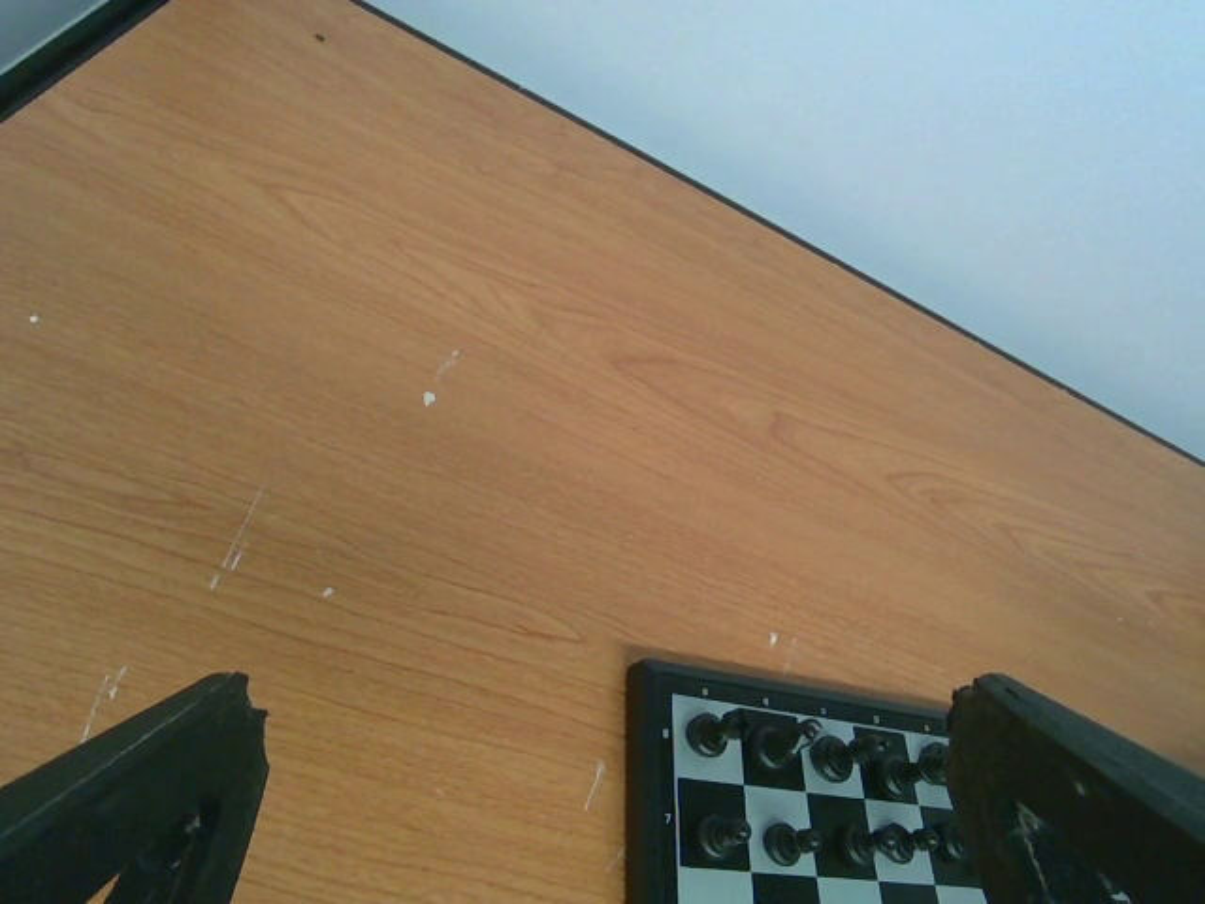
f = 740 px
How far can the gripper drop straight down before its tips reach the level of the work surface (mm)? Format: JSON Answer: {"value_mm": 197}
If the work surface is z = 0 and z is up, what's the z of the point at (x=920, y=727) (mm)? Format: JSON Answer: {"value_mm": 17}
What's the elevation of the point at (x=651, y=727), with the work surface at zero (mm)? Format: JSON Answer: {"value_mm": 16}
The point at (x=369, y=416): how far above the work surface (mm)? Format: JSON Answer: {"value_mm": 0}
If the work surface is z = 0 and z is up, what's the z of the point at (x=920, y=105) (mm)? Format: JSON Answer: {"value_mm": 116}
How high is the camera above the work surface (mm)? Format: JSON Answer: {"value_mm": 286}
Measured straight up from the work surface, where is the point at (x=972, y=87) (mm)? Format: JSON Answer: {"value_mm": 143}
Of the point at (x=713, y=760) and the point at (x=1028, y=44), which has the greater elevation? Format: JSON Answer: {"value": "point at (x=1028, y=44)"}
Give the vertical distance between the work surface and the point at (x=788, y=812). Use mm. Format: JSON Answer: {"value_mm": 17}
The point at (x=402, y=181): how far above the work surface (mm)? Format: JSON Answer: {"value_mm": 0}
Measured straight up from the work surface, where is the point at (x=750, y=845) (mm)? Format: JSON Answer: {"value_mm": 17}
